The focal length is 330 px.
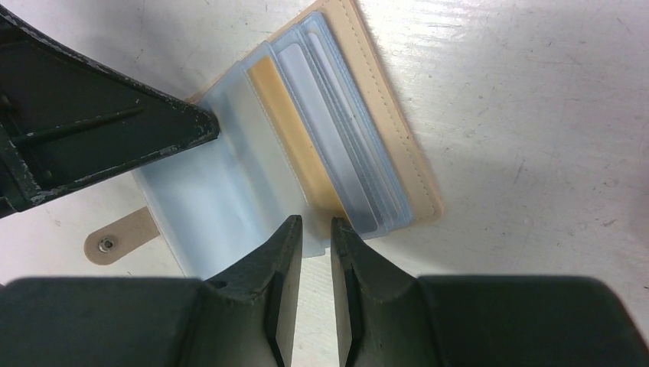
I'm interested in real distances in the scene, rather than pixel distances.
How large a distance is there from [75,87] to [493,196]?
0.178 m

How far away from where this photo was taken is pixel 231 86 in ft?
0.554

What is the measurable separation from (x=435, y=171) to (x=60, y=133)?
6.05 inches

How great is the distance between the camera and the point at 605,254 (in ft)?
0.413

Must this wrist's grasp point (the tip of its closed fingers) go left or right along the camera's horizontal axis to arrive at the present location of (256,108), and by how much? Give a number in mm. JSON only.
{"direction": "left", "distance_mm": 30}

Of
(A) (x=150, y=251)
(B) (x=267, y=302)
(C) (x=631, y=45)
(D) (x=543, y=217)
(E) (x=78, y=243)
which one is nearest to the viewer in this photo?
(B) (x=267, y=302)

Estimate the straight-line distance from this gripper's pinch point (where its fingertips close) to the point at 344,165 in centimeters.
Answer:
3.1

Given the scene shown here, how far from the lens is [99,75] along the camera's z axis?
14.1 cm

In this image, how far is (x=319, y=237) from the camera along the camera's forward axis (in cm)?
17.4

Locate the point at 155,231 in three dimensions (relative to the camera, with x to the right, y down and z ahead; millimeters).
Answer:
(-117, 34, 232)

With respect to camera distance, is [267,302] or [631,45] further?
[631,45]

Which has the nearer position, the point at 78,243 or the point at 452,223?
the point at 452,223

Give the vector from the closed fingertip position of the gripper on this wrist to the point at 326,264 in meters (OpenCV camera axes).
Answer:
(0.005, 0.026, 0.033)

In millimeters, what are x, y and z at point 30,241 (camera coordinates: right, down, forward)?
(-285, 57, 321)

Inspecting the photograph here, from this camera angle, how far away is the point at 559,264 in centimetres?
13.4

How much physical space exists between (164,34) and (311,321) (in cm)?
18.3

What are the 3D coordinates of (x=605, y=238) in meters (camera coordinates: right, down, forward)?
(0.108, 0.021, 0.124)

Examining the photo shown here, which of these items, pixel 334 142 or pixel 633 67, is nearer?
pixel 633 67

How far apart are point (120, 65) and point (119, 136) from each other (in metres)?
0.078

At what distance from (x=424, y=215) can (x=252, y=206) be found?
93mm

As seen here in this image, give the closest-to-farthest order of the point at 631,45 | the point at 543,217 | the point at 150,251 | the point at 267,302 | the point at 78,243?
the point at 267,302 → the point at 631,45 → the point at 543,217 → the point at 150,251 → the point at 78,243

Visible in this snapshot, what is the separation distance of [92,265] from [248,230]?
188 mm

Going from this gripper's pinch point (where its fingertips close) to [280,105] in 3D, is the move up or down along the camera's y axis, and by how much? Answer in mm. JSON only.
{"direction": "up", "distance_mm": 56}

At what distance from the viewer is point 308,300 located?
0.196 m

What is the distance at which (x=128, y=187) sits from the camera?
231 millimetres

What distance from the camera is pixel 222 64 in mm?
168

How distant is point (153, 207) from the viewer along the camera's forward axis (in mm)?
226
